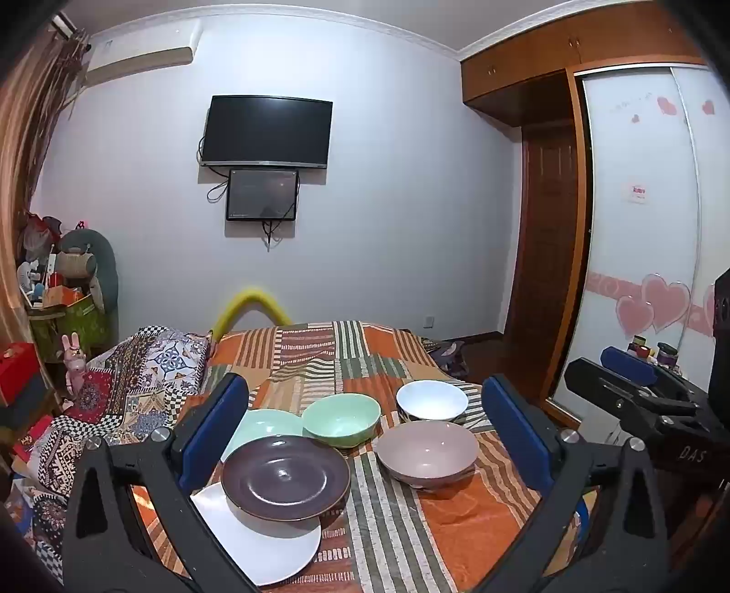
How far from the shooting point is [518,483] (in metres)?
0.317

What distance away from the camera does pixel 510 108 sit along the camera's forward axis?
1.623m

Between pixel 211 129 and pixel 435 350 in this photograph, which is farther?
pixel 435 350

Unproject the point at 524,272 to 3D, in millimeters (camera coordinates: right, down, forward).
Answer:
(1363, -198, 2129)

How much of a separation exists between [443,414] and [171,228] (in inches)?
62.50

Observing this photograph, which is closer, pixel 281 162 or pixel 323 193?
pixel 281 162

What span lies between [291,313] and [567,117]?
8.293 ft

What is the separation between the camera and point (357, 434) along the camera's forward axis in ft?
1.357

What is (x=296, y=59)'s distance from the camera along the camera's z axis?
1.257m

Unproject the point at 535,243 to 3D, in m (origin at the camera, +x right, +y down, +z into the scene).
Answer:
(1.413, -0.431, 2.001)

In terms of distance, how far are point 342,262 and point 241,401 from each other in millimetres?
1649

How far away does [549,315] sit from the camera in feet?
6.196

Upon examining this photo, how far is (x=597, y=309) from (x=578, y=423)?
0.616m

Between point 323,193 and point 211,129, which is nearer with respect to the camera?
point 211,129

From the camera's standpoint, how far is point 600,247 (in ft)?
3.356

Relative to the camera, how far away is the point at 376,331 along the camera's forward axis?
0.973 metres

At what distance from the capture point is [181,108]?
109.3cm

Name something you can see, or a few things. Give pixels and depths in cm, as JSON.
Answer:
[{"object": "dark brown plate", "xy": [285, 477], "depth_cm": 34.6}, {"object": "patterned quilt", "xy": [137, 379], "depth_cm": 59.3}, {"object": "pinkish-grey bowl", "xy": [427, 452], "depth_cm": 40.7}, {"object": "bed", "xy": [461, 516], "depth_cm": 27.5}, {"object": "smaller screen", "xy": [263, 195], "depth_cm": 137.8}, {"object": "television", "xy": [267, 130], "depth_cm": 128.7}]
